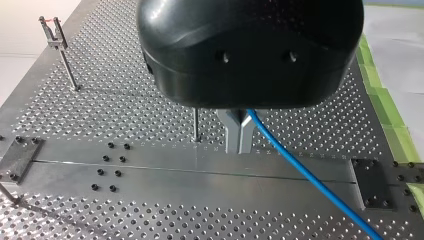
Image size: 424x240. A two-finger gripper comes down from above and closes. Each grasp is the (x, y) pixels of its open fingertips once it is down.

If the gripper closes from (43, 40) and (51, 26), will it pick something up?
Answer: Yes

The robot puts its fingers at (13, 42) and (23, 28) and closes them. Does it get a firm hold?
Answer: No

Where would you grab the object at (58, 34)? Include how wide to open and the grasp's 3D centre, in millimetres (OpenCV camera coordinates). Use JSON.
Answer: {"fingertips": [[37, 32], [69, 34]], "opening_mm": 61, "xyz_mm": [-307, -182, 578]}

